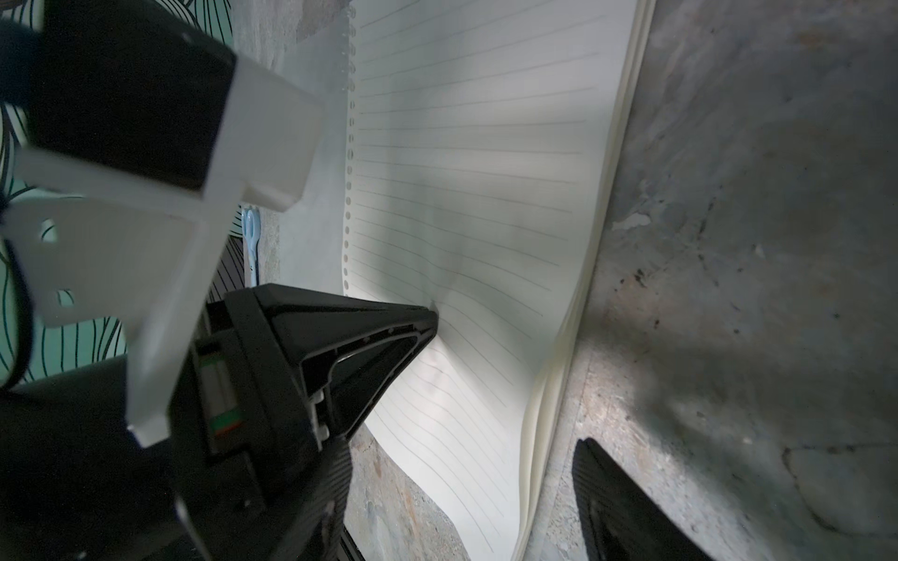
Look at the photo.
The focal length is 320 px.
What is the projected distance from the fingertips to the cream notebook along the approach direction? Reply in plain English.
Along where the gripper points, the separation between its tips and the cream notebook is 9.0 centimetres.

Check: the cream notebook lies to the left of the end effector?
No.

